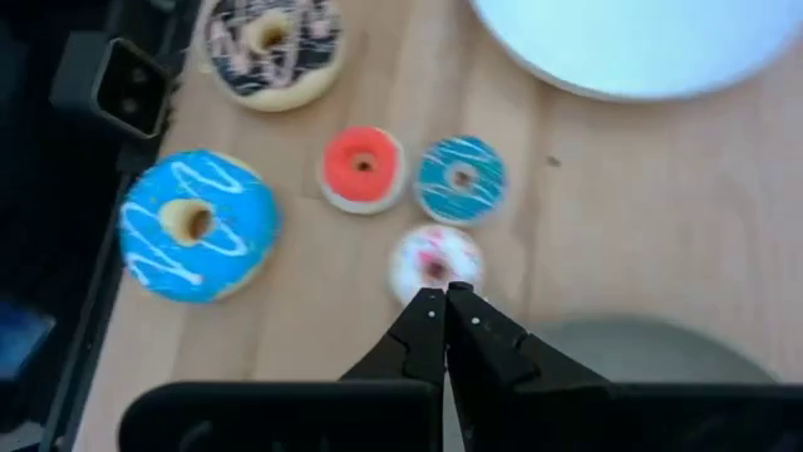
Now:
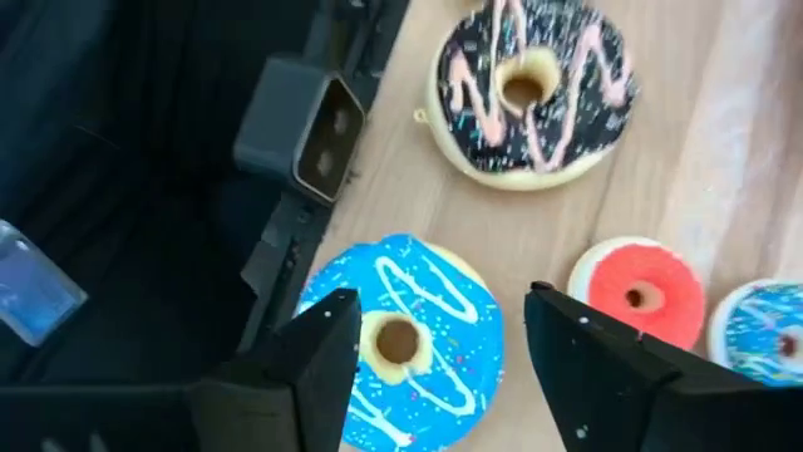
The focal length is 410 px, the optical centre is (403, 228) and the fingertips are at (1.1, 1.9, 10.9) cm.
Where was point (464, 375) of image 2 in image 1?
[234, 227]
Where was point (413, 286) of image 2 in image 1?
[197, 177]
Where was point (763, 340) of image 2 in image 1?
[437, 174]
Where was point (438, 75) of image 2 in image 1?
[205, 36]
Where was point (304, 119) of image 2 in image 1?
[99, 69]
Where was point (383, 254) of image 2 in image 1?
[177, 160]
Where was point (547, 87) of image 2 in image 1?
[284, 34]
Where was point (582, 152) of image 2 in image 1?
[302, 69]
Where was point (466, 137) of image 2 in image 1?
[225, 72]
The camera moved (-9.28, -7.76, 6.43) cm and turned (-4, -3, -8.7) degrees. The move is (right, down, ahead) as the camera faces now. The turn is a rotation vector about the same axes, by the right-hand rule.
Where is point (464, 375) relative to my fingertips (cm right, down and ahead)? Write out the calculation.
Same point in image 1: (234, 227)
Lens distortion: small
Corrected for the turn = (234, 227) rotated by (4, 3, 8.7) degrees = (262, 175)
Disparity in x = 262 - 464 = -202 px
Pixels from centre = 262 - 403 = -141 px
Depth = (focal length * move right - pixels from centre * move ahead) / disparity = (410 * (-9.28) - (-141) * 6.43) / (-202) = (-3804.8 - (-906.63)) / (-202) = -2898.17 / (-202) = 14.3 cm
Right of the camera = (x - centre x) * depth / focal length = (464 - 403) * 14.3 / 410 = 2.1 cm
Down from the camera = (y - centre y) * depth / focal length = (375 - 228) * 14.3 / 410 = 5.1 cm
Offset = (right, down, depth) - fingertips = (2.1, 5.1, 14.3) - (1.1, 1.9, 10.9) = (1.0, 3.2, 3.4) cm
Between the fingers? no
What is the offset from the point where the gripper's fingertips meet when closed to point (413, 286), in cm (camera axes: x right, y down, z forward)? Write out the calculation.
Same point in image 1: (197, 177)
Lens distortion: small
Corrected for the turn = (197, 177) rotated by (4, 3, 8.7) degrees = (233, 121)
Disparity in x = 233 - 413 = -180 px
Pixels from centre = 233 - 403 = -170 px
Depth = (focal length * move right - pixels from centre * move ahead) / disparity = (410 * (-9.28) - (-170) * 6.43) / (-180) = (-3804.8 - (-1093.1)) / (-180) = -2711.7 / (-180) = 15.1 cm
Right of the camera = (x - centre x) * depth / focal length = (413 - 403) * 15.1 / 410 = 0.4 cm
Down from the camera = (y - centre y) * depth / focal length = (286 - 228) * 15.1 / 410 = 2.1 cm
Offset = (right, down, depth) - fingertips = (0.4, 2.1, 15.1) - (1.1, 1.9, 10.9) = (-0.7, 0.2, 4.2) cm
Between the fingers? no
